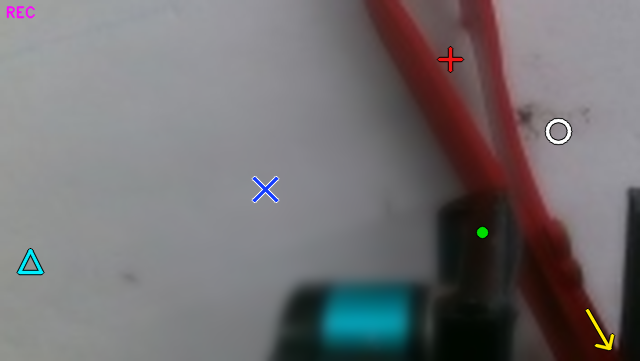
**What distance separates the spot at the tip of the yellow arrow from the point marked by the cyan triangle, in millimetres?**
Around 82 millimetres, point to point.

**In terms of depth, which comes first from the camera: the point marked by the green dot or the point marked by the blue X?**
The point marked by the green dot is closest.

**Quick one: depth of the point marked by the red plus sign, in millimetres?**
Close to 129 millimetres.

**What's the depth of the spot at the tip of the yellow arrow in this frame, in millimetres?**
Estimated at 87 millimetres.

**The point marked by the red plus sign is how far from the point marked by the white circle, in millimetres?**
Just about 22 millimetres.

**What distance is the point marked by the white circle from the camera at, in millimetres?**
About 124 millimetres from the camera.

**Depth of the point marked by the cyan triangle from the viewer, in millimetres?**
Maybe 123 millimetres.

